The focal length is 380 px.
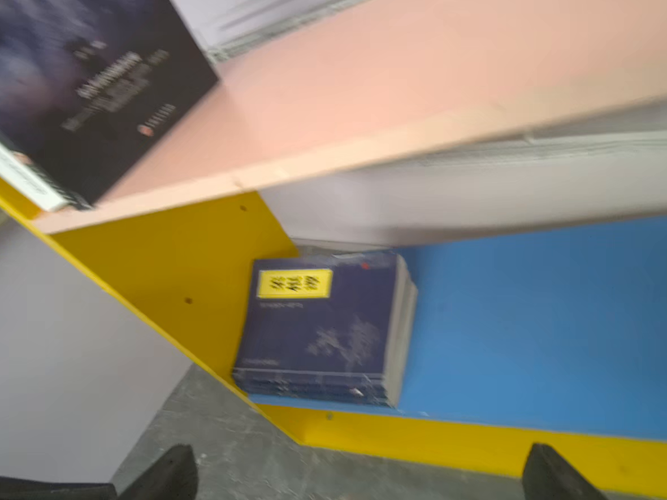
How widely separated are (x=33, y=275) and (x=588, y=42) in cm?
72.2

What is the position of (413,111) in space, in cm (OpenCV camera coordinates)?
(3.2, -5.2, 14.9)

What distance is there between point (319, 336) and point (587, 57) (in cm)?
31.9

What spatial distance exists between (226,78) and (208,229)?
0.501 ft

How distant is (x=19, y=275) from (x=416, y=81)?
659mm

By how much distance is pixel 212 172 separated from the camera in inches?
7.83

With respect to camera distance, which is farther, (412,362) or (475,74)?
(412,362)

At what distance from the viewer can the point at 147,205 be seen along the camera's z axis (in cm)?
23.0

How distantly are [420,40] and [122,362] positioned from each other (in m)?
0.715

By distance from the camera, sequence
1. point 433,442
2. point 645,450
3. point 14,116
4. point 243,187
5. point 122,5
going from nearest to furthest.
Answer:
1. point 243,187
2. point 14,116
3. point 122,5
4. point 645,450
5. point 433,442

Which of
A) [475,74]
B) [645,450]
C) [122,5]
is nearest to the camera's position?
[475,74]

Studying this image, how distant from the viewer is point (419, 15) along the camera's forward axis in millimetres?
223

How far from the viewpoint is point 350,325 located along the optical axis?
15.00 inches

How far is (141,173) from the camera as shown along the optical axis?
250mm

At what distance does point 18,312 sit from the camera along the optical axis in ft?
1.934

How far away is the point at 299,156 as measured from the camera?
0.170 m

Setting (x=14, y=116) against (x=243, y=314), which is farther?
(x=243, y=314)

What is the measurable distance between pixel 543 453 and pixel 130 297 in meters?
0.330

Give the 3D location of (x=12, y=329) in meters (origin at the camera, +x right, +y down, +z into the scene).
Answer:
(-0.466, 0.109, 0.585)

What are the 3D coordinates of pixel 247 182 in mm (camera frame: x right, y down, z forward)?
(-42, -31, 191)

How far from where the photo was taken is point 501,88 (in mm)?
133

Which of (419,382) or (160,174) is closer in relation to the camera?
(160,174)

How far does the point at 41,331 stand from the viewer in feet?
2.003
